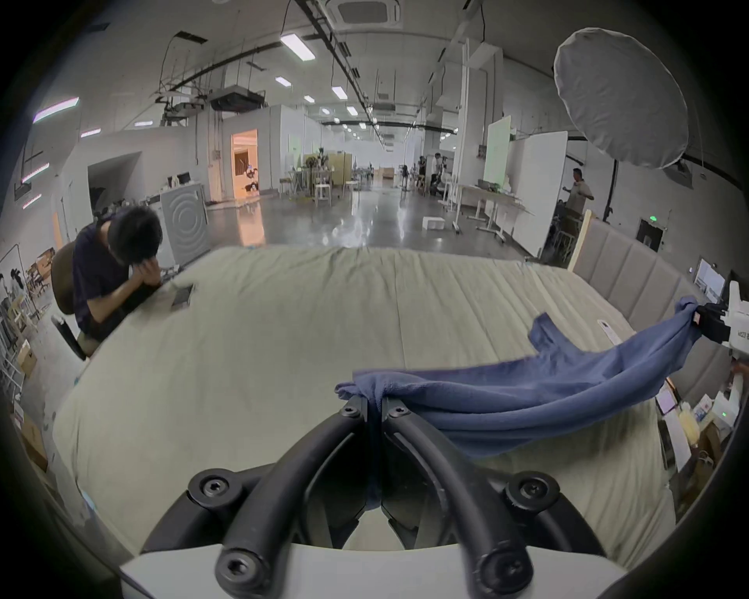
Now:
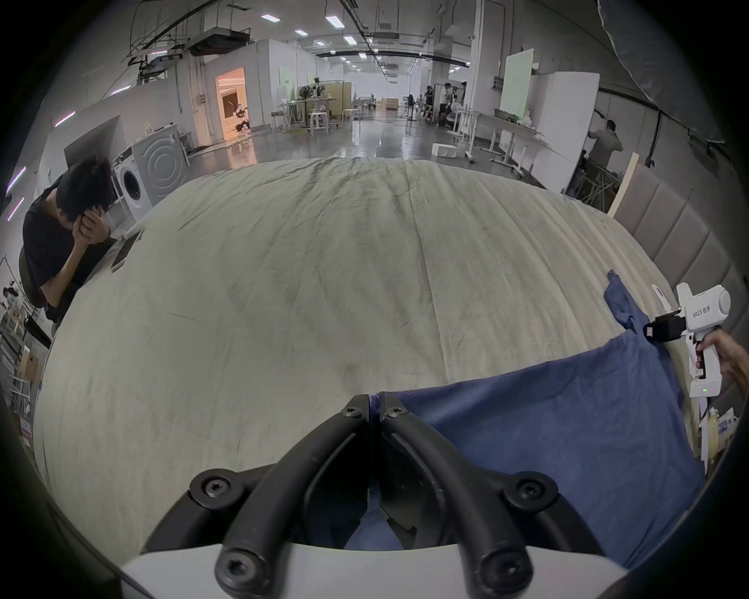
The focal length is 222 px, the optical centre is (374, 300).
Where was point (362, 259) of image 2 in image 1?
[366, 326]
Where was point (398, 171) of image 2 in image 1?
[389, 261]
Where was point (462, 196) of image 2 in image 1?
[431, 281]
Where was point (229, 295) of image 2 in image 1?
[292, 341]
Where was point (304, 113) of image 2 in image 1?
[309, 182]
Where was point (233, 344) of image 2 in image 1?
[300, 365]
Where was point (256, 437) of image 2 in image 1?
[316, 405]
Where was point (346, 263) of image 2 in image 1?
[358, 327]
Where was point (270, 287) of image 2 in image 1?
[317, 338]
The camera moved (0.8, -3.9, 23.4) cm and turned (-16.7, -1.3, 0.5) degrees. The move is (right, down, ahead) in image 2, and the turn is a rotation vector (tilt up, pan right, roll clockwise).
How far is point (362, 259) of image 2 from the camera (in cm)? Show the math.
In image 1: (366, 326)
Lens distortion: small
Corrected for the turn = (366, 326) rotated by (16.7, 1.3, -0.5) degrees = (371, 261)
Parallax in x = 371 - 362 = 9 px, too small to triangulate
Estimated depth: about 27.9 cm
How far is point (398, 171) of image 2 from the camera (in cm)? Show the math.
In image 1: (389, 261)
Lens distortion: too large to triangulate
Estimated depth: about 52.8 cm
